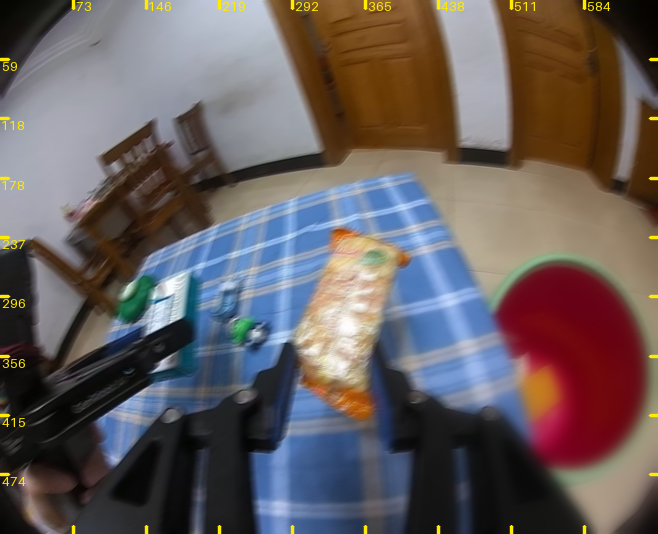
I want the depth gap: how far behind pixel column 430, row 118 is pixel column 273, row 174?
646 millimeters
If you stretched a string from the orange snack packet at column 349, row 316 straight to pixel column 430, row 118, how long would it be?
1893 millimeters
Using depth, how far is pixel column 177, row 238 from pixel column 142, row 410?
1954 millimeters
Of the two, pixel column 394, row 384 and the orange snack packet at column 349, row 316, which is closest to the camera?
pixel column 394, row 384
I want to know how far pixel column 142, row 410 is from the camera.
210 millimeters
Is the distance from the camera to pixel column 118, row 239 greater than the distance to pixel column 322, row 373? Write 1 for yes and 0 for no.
1
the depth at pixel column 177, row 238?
1785 millimeters
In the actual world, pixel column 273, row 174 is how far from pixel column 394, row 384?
2274 millimeters
